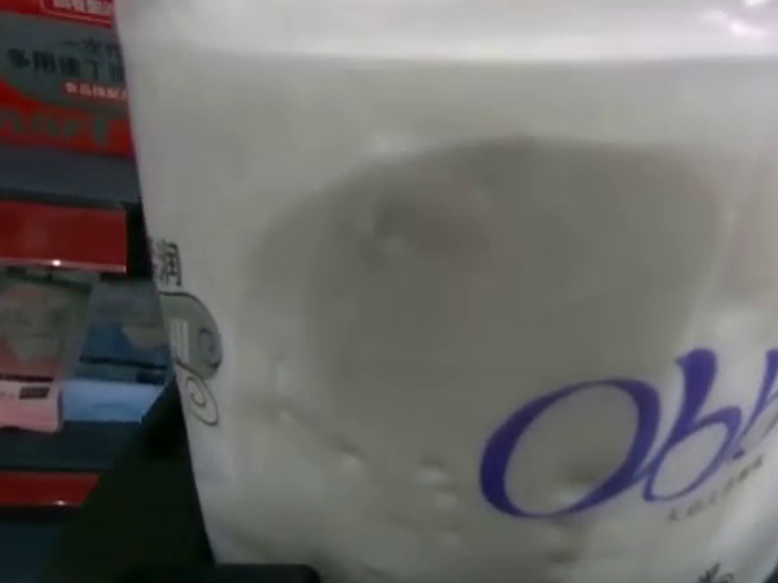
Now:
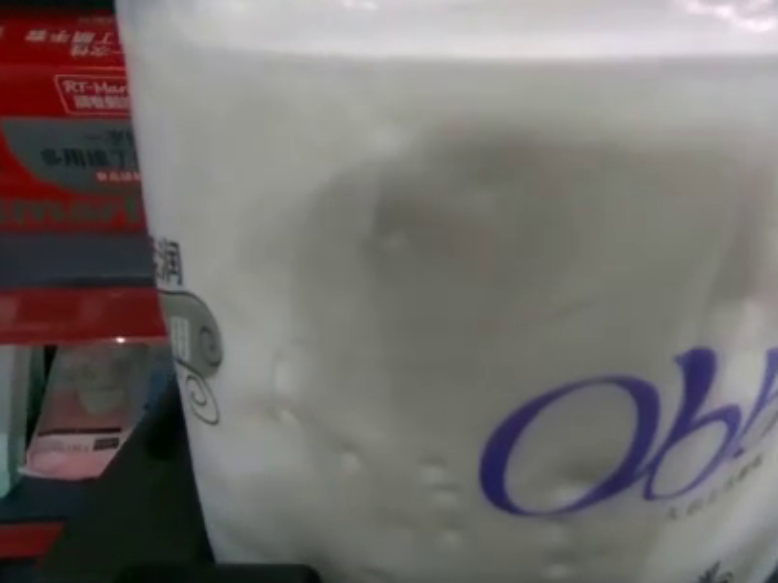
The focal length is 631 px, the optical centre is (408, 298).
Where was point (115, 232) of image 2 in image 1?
[77, 152]
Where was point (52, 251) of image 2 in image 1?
[6, 162]
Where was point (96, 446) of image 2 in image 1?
[22, 394]
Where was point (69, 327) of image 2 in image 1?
[17, 244]
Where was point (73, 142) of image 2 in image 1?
[45, 45]
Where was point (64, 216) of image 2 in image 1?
[23, 127]
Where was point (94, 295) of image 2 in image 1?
[49, 212]
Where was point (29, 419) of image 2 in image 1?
out of view
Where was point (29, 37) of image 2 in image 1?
out of view
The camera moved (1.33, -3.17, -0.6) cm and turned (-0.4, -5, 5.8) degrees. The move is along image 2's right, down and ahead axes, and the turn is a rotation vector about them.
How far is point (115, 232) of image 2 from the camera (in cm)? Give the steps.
Same point in image 1: (77, 152)
Lens distortion: small
With the camera's turn undone = (77, 152) rotated by (0.4, 5, -5.8) degrees = (131, 184)
Parallax in y = 184 - 232 = -48 px
Pixels from centre = 184 - 298 = -114 px
Depth = (focal length × move down - pixels from centre × move ahead) / parallax = (631 × (-3.17) - (-114) × (-0.6)) / (-48) = (-2000.27 - 68.4) / (-48) = -2068.67 / (-48) = 43.1 cm
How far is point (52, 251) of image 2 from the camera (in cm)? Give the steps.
Same point in image 1: (6, 162)
Lens distortion: small
With the camera's turn undone = (6, 162) rotated by (0.4, 5, -5.8) degrees = (68, 201)
Parallax in y = 201 - 251 = -50 px
Pixels from centre = 201 - 298 = -97 px
Depth = (focal length × move down - pixels from centre × move ahead) / parallax = (631 × (-3.17) - (-97) × (-0.6)) / (-50) = (-2000.27 - 58.2) / (-50) = -2058.47 / (-50) = 41.2 cm
